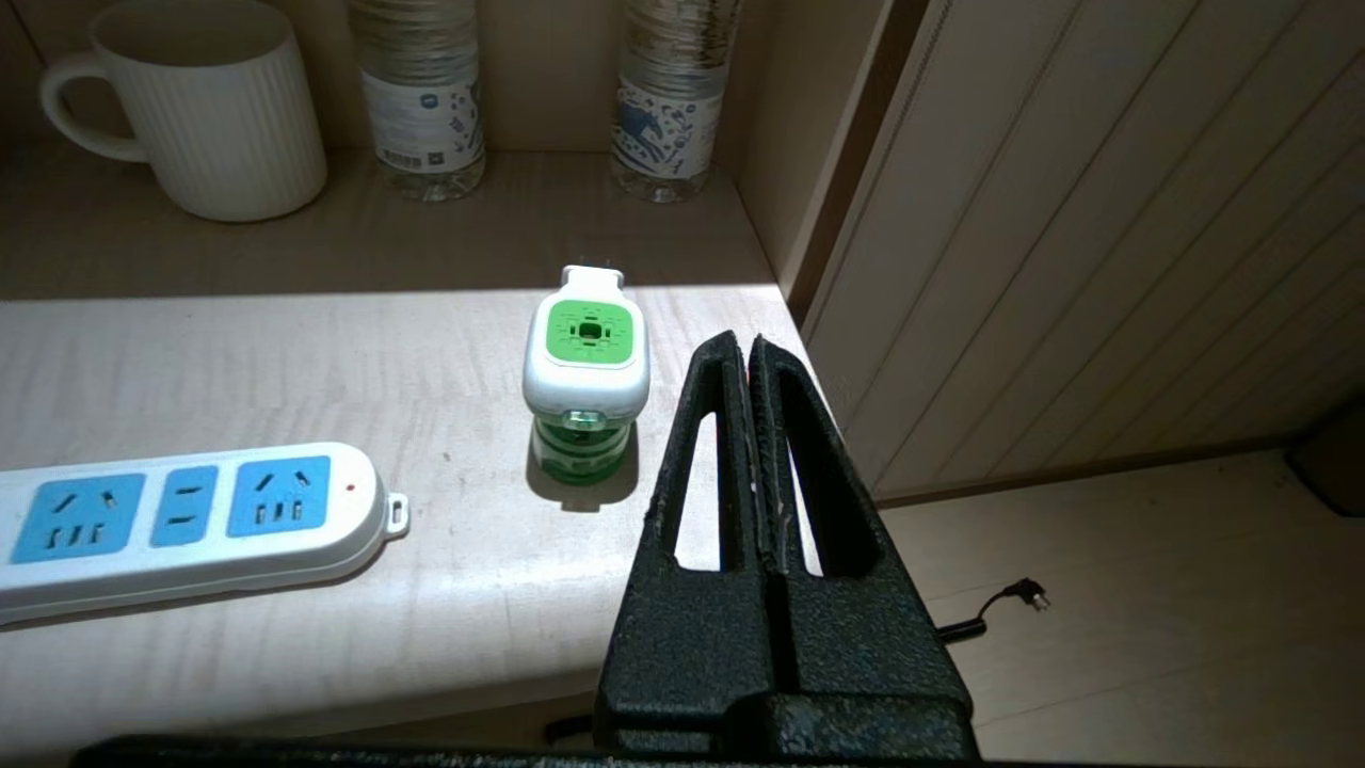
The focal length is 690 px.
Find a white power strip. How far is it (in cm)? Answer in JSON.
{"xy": [191, 524], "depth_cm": 26.1}
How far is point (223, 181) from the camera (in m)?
0.390
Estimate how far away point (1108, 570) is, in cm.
125.7
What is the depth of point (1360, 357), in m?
1.259
